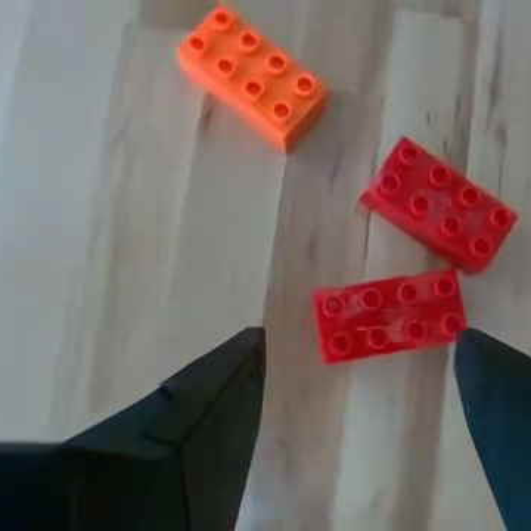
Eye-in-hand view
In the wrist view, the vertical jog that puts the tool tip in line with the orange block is 0.06 m up.
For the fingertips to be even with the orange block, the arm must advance 0.13 m.
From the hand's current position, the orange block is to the left.
